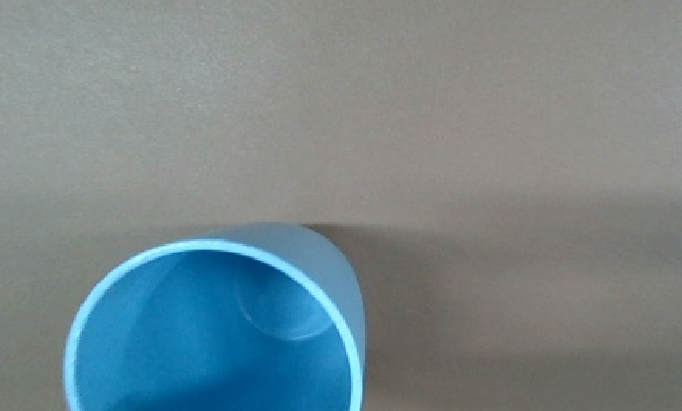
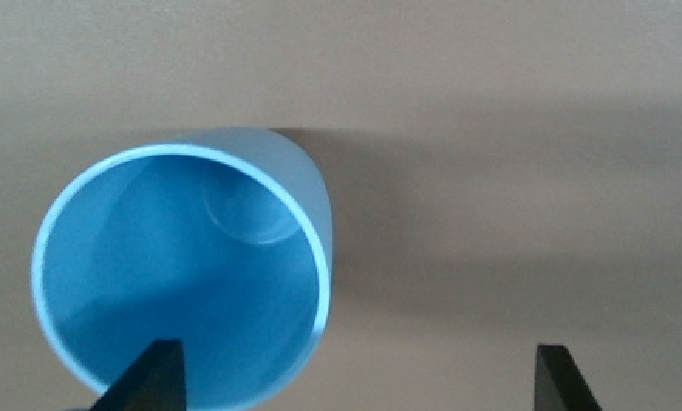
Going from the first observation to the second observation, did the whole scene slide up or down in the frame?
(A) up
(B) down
A
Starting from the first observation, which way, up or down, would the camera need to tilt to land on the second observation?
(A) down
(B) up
A
